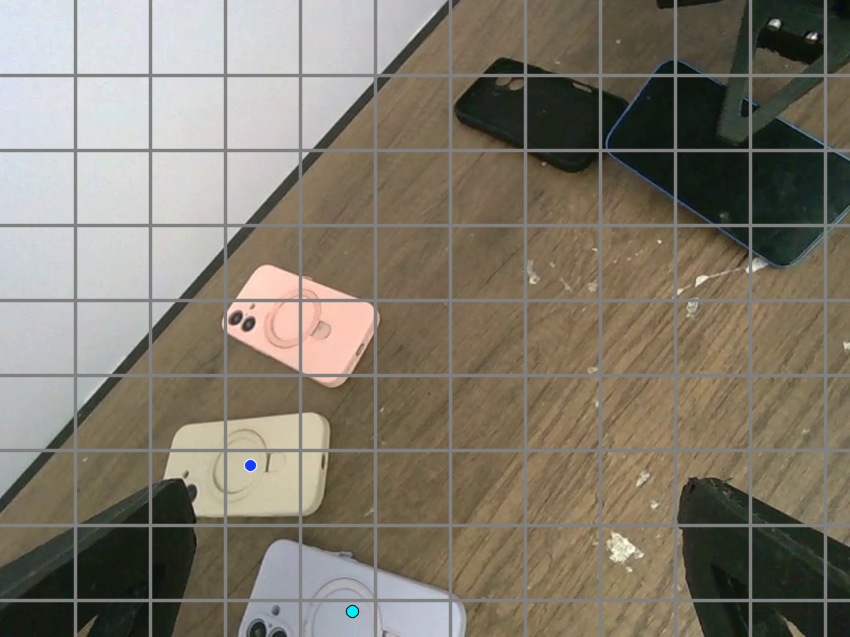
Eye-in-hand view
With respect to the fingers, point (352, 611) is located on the left.
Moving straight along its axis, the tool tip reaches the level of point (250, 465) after 249 mm.
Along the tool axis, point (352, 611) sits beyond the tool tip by 150 mm.
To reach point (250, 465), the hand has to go left.
